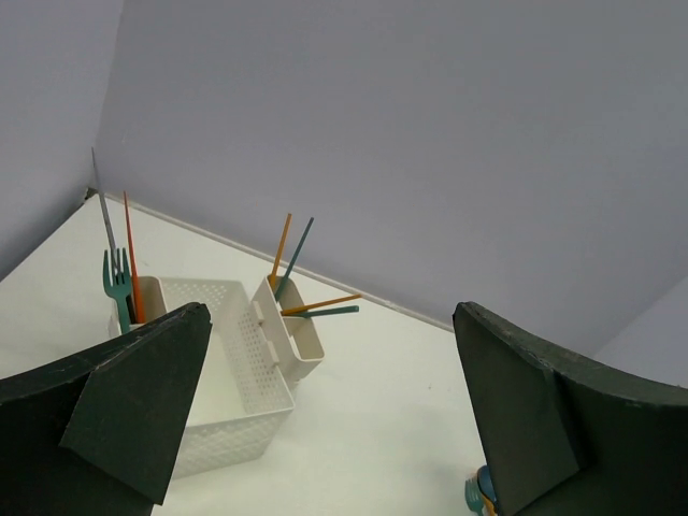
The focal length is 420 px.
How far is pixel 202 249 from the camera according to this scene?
734mm

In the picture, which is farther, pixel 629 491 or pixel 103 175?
pixel 103 175

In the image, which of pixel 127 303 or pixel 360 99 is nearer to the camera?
pixel 127 303

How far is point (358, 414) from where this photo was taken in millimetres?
614

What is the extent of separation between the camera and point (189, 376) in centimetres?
12.9

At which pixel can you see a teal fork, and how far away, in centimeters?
(116,282), 35.7 centimeters

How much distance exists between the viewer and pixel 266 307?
0.50 m

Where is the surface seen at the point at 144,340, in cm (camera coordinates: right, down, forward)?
(-5.0, 1.9, 10.3)

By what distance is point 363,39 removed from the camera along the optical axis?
610 millimetres

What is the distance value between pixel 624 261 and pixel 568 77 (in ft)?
1.42

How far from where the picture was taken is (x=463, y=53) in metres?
0.62

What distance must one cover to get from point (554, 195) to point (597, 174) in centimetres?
7.8

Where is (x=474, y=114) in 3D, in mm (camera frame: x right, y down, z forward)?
(207, -243, 679)

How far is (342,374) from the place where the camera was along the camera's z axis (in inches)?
26.08

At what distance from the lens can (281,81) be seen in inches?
25.28

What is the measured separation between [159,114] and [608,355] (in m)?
1.11

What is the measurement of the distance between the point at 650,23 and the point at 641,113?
5.35 inches
